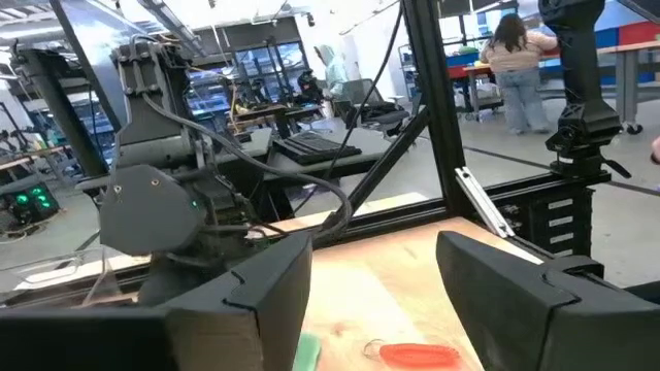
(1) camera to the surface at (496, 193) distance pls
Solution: Estimated at 662 millimetres.
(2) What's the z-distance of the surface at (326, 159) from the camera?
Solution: Roughly 946 millimetres from the viewpoint.
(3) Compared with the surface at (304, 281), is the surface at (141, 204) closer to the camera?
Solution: Nope
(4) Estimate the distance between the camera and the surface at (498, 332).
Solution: It's 73 millimetres away.
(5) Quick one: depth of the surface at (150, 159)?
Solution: I'd estimate 275 millimetres.
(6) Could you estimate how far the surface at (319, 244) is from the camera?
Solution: 597 millimetres, roughly.
